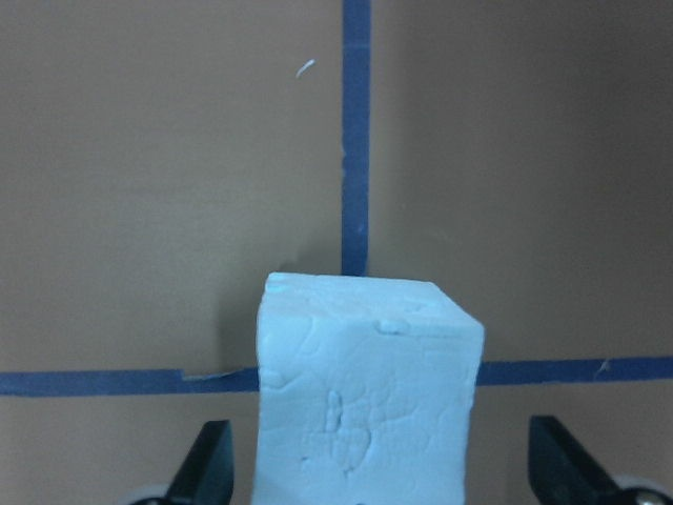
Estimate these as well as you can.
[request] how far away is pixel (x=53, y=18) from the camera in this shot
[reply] 6.4in
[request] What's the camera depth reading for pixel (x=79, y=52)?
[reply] 6.5in
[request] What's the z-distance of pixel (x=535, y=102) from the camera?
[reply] 7.0in
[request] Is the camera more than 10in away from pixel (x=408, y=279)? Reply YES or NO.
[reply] NO
